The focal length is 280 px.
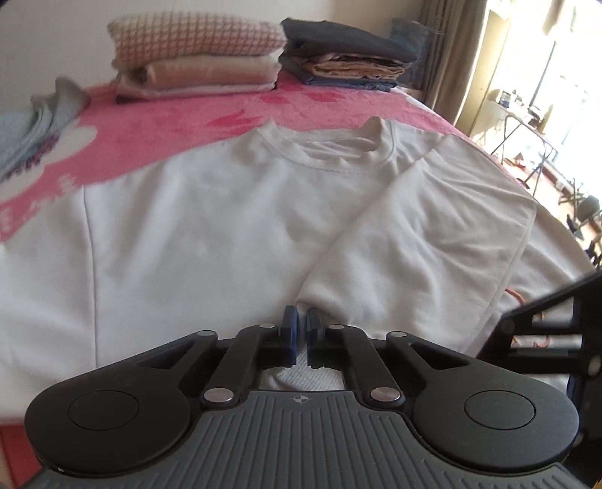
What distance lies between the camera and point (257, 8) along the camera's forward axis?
0.972m

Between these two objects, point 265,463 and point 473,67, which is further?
point 473,67

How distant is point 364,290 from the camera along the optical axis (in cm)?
17.1

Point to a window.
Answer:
(542, 75)

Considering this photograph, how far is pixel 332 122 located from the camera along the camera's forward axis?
15.09 inches

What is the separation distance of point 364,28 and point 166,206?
161.7 cm

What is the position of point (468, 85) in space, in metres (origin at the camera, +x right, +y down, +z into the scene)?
(0.916, -0.889, 1.166)

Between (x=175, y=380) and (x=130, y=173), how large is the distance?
229 millimetres

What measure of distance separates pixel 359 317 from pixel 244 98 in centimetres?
39.7

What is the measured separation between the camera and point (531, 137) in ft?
5.024

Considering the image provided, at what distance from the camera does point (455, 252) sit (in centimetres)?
21.7

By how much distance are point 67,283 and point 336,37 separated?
1.940 feet

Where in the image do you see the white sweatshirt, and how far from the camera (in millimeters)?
(226, 233), 190 millimeters

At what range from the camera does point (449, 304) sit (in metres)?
0.192

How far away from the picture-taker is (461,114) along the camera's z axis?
1409 mm

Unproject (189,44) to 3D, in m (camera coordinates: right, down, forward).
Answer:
(-0.172, -0.308, 0.323)

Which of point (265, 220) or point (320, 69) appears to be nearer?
point (265, 220)

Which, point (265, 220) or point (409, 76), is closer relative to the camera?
point (265, 220)

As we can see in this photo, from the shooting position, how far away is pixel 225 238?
0.614 ft
